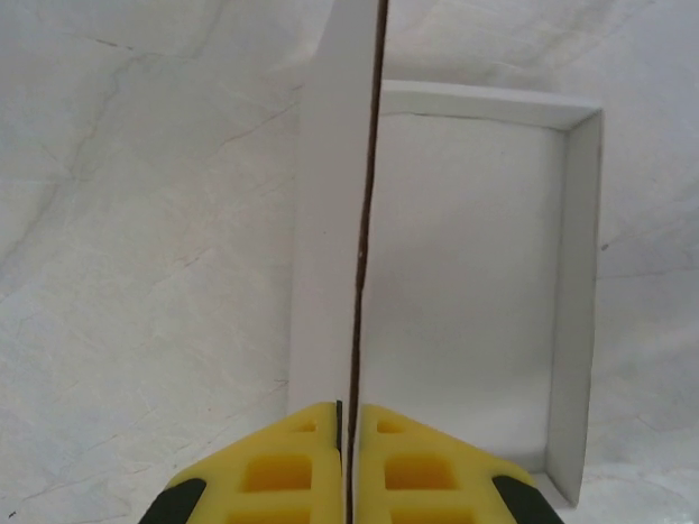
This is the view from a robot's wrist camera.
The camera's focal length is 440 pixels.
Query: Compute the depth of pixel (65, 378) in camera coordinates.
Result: ~22.6 centimetres
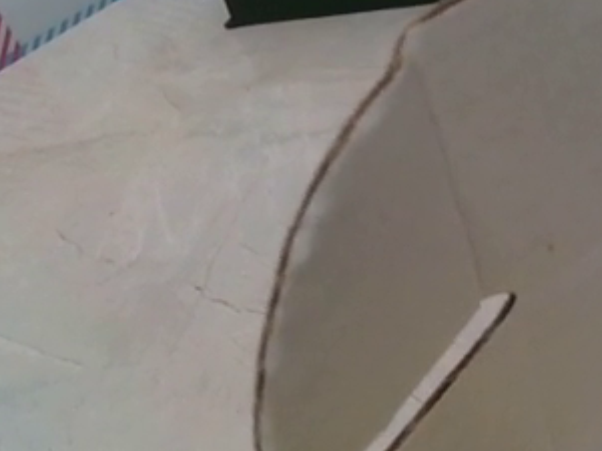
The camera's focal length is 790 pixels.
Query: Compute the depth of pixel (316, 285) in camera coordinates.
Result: ~5.3 centimetres
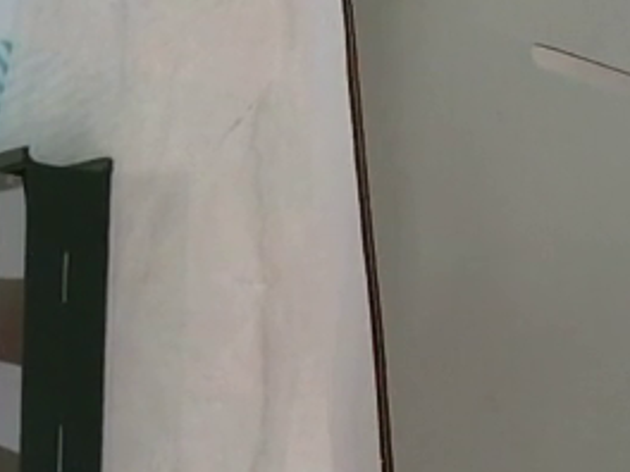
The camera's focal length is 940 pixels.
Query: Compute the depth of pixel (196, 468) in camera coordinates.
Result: ~38.1 centimetres
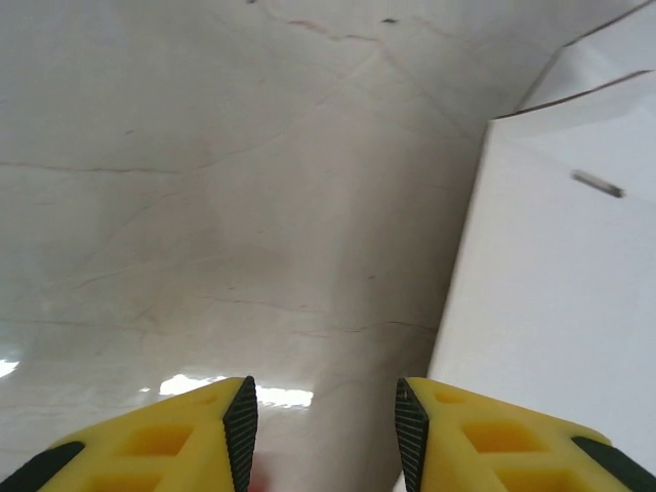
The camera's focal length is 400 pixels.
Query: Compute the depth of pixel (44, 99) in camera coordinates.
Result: ~9.3 centimetres
